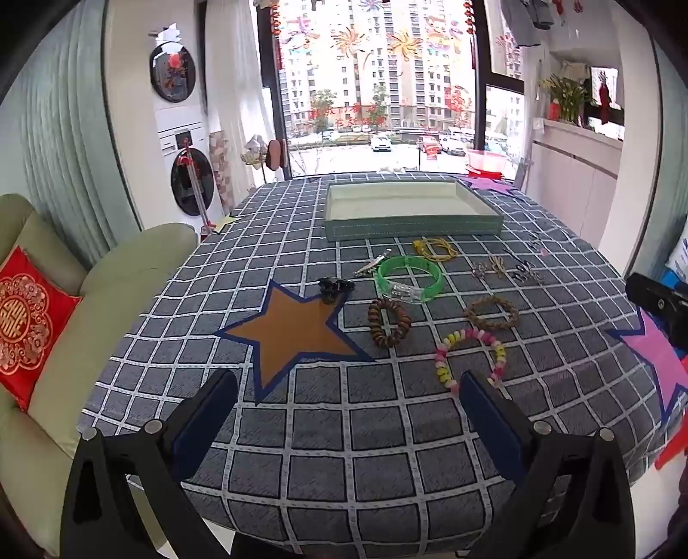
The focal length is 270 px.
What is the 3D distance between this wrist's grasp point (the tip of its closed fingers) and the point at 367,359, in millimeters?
93

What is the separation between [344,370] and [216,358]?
0.405ft

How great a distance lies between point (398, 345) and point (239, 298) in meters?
0.19

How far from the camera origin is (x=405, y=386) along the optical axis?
19.5 centimetres

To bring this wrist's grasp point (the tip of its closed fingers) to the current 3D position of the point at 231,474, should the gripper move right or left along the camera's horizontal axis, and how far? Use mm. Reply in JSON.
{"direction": "left", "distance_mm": 81}

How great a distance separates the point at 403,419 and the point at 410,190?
1.585ft

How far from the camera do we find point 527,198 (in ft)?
1.81

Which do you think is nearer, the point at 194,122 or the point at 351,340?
the point at 351,340

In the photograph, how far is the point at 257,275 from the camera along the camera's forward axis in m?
0.33

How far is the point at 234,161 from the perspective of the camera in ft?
5.94

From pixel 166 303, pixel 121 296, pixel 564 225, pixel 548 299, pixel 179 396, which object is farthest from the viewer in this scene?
pixel 121 296

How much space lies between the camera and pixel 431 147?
198.2 centimetres

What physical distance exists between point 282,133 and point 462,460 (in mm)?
2430

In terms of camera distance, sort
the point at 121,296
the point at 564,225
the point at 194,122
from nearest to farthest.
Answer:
the point at 564,225
the point at 121,296
the point at 194,122

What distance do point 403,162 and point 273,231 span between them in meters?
2.06

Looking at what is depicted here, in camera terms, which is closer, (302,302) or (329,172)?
(302,302)

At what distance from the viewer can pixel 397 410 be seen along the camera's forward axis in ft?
0.59

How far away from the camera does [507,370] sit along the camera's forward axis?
0.19 metres

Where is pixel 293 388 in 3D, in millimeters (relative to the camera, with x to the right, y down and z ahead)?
(-43, 76, 200)

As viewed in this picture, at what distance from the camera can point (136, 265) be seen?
573 millimetres

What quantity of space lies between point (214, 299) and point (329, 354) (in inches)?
6.77

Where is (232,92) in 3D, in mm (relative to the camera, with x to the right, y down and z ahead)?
(-920, -1626, 1534)

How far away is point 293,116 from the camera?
1875mm

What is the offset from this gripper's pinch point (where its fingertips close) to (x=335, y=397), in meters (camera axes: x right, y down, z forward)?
(-0.009, 0.045, 0.062)

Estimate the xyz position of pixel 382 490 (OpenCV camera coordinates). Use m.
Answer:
(0.022, 0.124, 0.133)

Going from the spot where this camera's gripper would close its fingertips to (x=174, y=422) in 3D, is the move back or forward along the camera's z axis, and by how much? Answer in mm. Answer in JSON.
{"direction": "back", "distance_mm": 67}
